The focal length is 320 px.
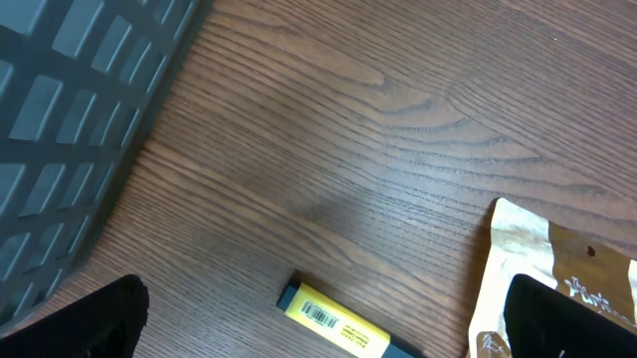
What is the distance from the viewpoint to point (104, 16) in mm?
133

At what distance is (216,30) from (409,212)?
0.198m

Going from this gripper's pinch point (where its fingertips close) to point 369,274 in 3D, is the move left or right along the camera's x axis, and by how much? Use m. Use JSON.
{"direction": "right", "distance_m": 0.038}

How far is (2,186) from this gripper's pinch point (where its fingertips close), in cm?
13.1

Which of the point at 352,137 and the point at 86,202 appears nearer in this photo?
the point at 86,202

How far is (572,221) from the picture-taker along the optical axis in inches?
9.50

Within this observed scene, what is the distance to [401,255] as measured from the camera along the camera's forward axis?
24.0 centimetres

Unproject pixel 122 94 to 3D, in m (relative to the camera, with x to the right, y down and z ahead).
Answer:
(-0.108, -0.047, 0.176)

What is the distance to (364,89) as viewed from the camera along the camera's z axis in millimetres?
240

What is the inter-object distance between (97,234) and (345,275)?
184mm

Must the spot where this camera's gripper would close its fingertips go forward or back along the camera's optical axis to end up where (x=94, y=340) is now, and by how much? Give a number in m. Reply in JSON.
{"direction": "back", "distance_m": 0.024}

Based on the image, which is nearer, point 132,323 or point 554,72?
point 132,323

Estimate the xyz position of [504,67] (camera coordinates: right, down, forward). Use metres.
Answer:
(0.138, -0.085, 0.241)

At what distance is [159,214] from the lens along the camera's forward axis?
239 millimetres

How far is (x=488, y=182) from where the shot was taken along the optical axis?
0.241m

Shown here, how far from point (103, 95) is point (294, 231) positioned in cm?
14.4

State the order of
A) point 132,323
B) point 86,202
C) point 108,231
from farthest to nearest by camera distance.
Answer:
1. point 108,231
2. point 86,202
3. point 132,323

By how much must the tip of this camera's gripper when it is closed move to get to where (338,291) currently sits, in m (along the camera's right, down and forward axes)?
(0.015, 0.050, 0.145)

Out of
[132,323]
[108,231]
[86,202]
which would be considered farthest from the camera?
[108,231]

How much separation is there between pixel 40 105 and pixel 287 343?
20.8 centimetres

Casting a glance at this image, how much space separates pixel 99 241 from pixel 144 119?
0.099m

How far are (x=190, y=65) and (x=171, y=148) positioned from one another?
6.4cm

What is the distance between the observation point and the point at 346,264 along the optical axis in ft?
0.787

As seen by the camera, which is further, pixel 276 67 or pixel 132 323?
pixel 276 67

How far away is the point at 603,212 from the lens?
0.791 ft

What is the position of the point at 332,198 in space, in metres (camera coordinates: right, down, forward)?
(0.009, 0.014, 0.240)

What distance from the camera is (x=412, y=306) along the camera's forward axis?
9.47 inches
